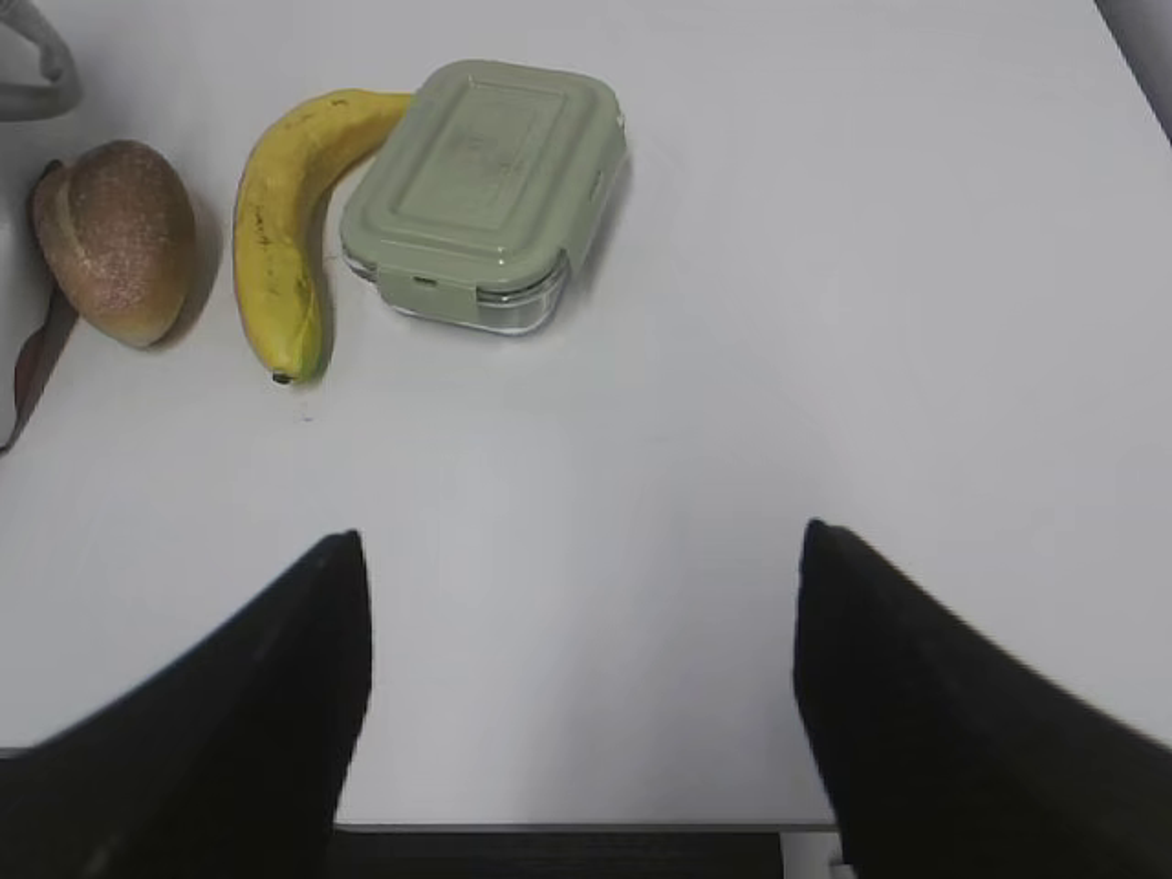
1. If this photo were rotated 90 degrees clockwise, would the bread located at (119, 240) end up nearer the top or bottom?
top
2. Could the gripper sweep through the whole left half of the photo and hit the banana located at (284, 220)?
yes
